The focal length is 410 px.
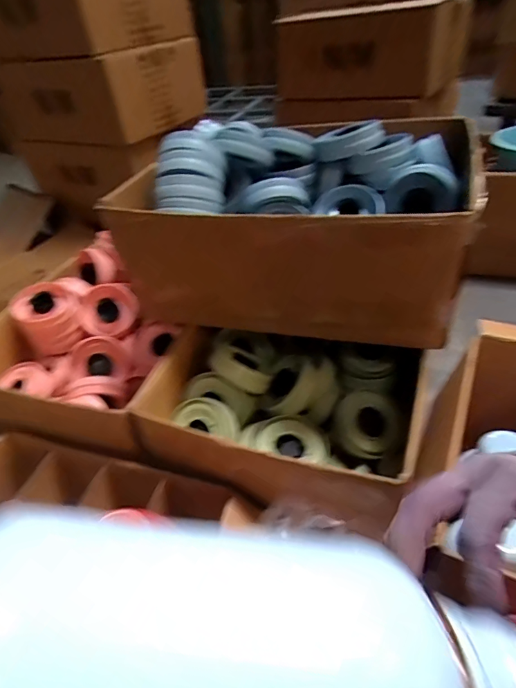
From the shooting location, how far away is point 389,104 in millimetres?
1644

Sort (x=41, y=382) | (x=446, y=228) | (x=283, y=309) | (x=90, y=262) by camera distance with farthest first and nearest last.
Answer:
(x=90, y=262), (x=41, y=382), (x=283, y=309), (x=446, y=228)

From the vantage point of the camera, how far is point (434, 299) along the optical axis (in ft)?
2.169

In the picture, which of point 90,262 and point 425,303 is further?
point 90,262

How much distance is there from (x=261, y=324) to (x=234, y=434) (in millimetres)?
212

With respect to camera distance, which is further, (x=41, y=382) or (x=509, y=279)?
(x=509, y=279)

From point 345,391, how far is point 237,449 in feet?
1.137

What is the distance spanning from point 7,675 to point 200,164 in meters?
0.803

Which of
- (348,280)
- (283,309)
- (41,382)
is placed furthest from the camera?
(41,382)

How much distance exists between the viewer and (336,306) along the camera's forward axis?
0.703 meters

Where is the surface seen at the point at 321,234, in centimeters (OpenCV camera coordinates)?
(9.4, -16.2, 61.1)

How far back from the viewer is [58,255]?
5.737ft

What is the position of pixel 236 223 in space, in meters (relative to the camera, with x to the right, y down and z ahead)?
(-0.034, -0.186, 0.642)

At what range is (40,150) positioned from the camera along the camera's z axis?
5.512 feet

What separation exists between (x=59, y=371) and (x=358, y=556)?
94.0cm

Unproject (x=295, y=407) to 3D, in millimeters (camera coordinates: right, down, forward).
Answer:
(76, 130, 851)

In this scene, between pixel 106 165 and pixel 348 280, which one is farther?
pixel 106 165

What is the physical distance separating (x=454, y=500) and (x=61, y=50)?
1785mm

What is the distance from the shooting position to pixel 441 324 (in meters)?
0.687

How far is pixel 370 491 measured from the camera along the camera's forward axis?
57.0 centimetres

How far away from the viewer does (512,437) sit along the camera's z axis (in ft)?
2.107

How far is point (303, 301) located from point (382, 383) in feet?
0.886

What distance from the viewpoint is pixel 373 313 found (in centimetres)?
69.5
